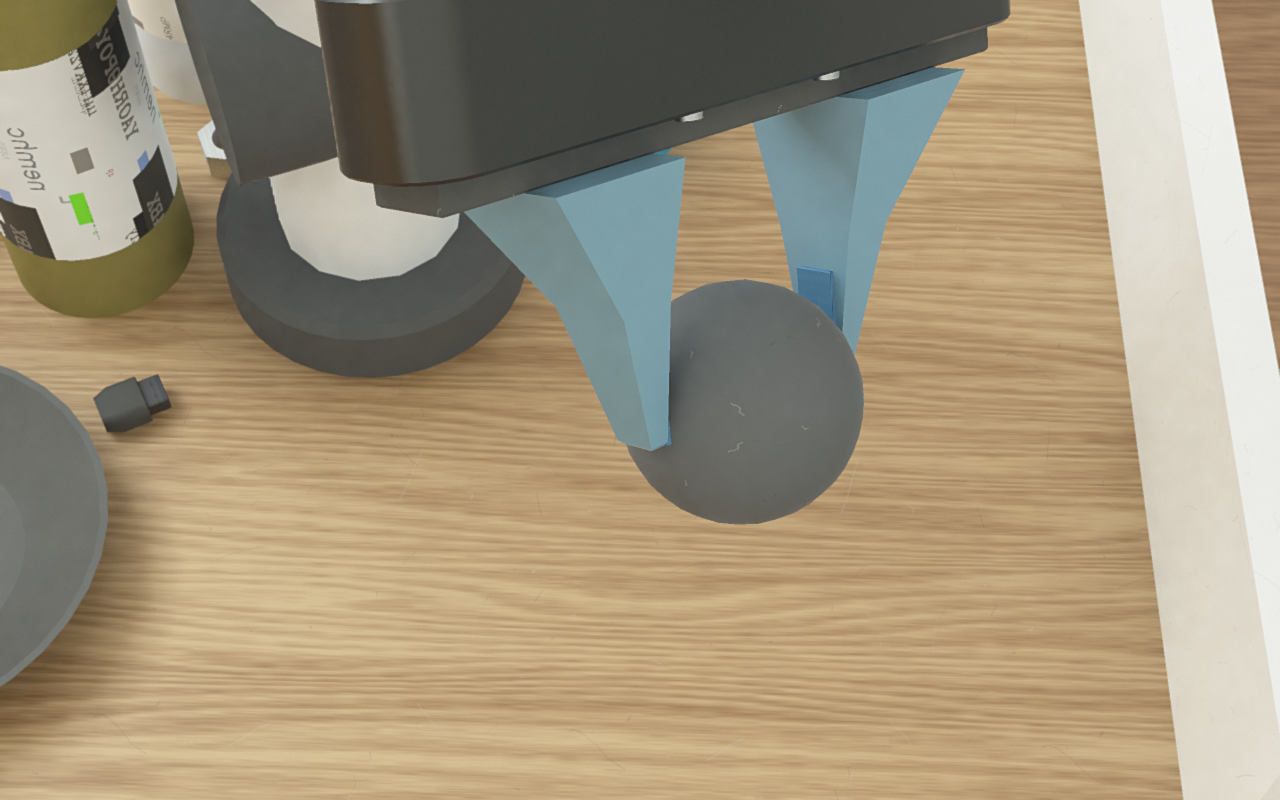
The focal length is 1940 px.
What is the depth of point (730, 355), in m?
0.329
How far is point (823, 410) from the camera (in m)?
0.331
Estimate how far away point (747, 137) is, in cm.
86.8
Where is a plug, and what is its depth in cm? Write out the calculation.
Location: (131, 403)
Endpoints: (100, 415), (164, 390)
Span in the image = sqrt((164 - 100)**2 + (415 - 390)**2) = 69 px
Real span ~ 2.7 cm
Depth = focal length * real span / span in the image = 1940 * 2.7 / 69 = 75.9 cm
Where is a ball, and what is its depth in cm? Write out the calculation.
Location: (754, 404)
Endpoints: (717, 521), (789, 290)
Span in the image = sqrt((789 - 717)**2 + (521 - 290)**2) = 242 px
Real span ~ 4.2 cm
Depth = focal length * real span / span in the image = 1940 * 4.2 / 242 = 33.7 cm
